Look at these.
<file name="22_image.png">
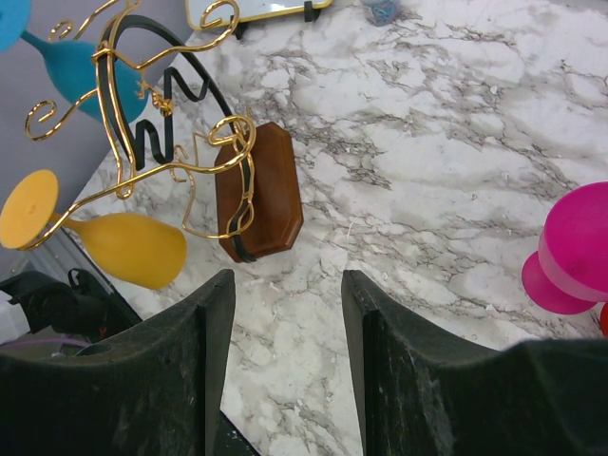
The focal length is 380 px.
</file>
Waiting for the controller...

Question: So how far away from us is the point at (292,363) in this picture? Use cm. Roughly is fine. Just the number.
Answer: 48

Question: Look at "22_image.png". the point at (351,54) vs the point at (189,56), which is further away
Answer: point at (351,54)

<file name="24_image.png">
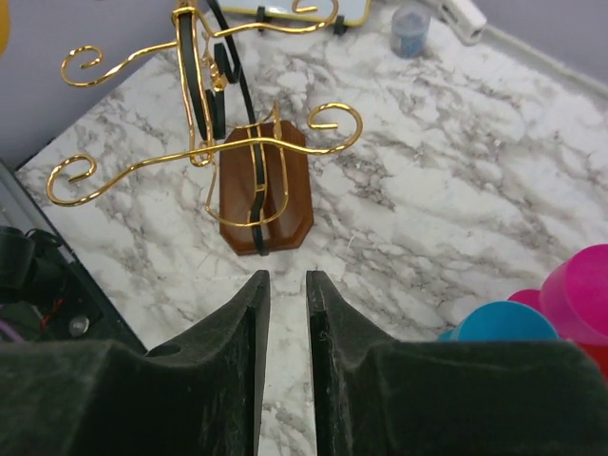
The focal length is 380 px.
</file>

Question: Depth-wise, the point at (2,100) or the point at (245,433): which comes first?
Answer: point at (245,433)

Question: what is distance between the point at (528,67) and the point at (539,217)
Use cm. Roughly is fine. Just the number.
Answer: 25

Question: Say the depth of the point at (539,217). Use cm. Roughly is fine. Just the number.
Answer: 49

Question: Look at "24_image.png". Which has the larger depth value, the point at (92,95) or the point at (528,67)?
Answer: point at (92,95)

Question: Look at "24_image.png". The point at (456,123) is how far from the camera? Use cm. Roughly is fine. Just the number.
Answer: 56

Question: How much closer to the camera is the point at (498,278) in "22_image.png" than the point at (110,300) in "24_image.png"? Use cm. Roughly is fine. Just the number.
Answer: 13

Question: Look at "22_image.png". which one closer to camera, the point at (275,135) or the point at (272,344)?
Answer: point at (272,344)

